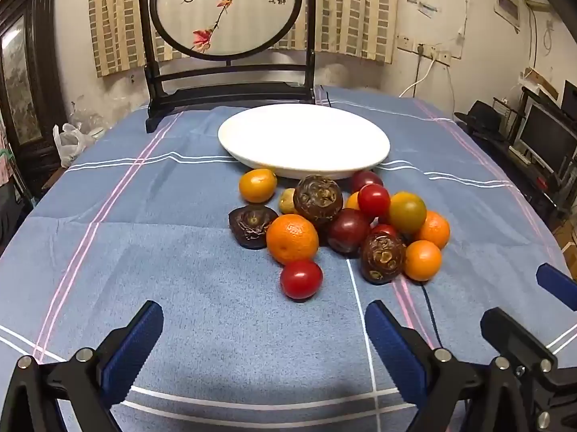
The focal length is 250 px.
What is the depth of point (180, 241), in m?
0.233
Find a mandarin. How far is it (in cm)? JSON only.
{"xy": [292, 239], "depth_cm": 18.9}
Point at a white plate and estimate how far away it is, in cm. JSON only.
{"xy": [303, 139], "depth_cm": 37.1}
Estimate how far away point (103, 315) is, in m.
0.175
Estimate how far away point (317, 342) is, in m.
0.164
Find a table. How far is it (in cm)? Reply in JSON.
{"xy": [186, 275], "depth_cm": 20.5}
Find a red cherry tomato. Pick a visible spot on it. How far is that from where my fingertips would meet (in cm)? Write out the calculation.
Where the fingertips would meet: pixel (262, 298), depth ≈ 13.1 cm
Red cherry tomato: pixel (301, 279), depth ≈ 17.5 cm
Forward = object depth − fingertip depth = 17.5 − 13.1 = 4.4 cm
Right of the fingertips ≈ 2.8 cm
Down from the fingertips ≈ -0.2 cm
Total distance = √(forward² + right² + down²) = √(4.4² + 2.8² + (-0.2)²) = 5.2 cm
